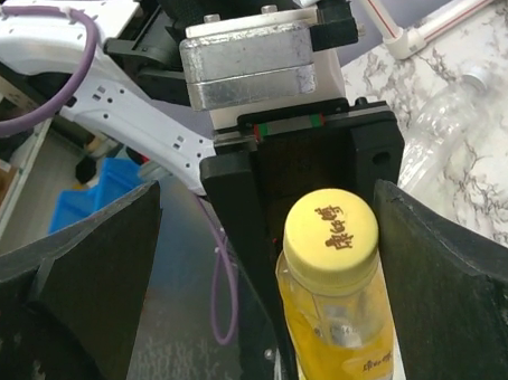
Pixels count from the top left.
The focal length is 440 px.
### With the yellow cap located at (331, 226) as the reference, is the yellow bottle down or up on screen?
down

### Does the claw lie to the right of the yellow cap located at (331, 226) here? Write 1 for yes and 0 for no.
0

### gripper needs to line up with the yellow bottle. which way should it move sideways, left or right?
right

